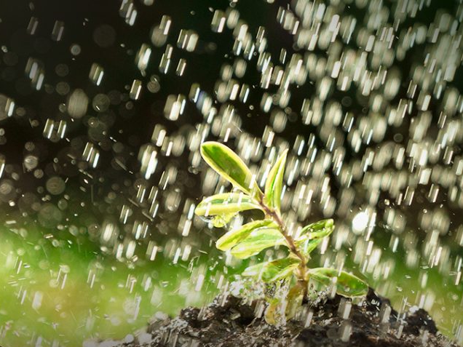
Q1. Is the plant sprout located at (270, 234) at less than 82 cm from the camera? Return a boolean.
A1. True

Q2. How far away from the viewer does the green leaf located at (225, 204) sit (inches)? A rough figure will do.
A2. About 17 in.

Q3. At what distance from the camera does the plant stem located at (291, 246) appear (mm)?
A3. It's 428 mm away.

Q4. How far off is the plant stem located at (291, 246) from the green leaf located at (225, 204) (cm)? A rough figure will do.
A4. The distance is about 4 cm.

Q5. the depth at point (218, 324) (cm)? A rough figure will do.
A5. Somewhere near 44 cm.

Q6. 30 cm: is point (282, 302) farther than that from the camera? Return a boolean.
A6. True

